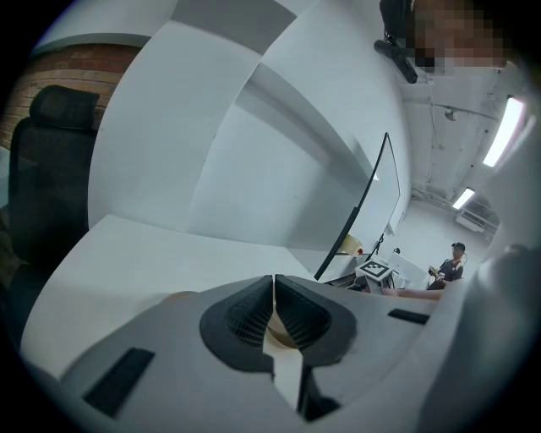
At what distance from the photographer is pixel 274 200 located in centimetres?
75.6

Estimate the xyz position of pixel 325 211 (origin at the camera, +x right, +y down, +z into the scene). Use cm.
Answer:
(46.0, -2.2, 102.9)

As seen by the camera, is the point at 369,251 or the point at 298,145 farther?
the point at 369,251

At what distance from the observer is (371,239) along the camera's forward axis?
1.085 meters

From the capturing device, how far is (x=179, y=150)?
315 mm

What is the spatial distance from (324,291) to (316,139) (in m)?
0.876

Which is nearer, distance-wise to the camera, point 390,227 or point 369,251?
point 369,251

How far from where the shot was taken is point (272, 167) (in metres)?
0.669

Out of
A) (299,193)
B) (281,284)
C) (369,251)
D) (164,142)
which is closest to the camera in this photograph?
(281,284)

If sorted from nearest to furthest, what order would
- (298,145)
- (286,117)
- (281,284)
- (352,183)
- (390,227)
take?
(281,284), (286,117), (298,145), (352,183), (390,227)

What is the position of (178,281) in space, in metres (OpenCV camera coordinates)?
(-0.213, 0.156, 0.236)

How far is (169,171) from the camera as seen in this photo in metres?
0.321

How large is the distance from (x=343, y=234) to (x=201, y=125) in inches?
33.00

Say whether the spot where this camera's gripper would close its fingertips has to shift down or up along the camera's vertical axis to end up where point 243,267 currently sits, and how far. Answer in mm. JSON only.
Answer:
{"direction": "down", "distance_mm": 125}

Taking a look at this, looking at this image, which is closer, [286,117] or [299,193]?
[286,117]

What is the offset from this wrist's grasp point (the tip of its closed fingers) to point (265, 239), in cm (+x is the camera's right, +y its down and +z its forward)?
(-4.4, 12.1, 73.0)

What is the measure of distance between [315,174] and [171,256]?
2.889 feet

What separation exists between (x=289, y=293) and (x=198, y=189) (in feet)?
1.966

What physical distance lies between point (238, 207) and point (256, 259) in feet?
1.011

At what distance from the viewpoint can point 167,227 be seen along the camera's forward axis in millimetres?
373

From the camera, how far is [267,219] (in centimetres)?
78.5

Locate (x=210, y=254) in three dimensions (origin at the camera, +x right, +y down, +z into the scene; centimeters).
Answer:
(-19.6, 13.3, 37.6)

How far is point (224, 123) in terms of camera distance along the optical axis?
48.1cm

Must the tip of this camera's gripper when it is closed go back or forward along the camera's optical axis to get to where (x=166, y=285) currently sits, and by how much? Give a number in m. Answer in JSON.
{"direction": "forward", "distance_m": 0.098}

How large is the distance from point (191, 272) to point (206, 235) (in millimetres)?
391

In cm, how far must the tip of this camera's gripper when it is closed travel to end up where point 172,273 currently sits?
29.1

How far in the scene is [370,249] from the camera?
1.237 meters
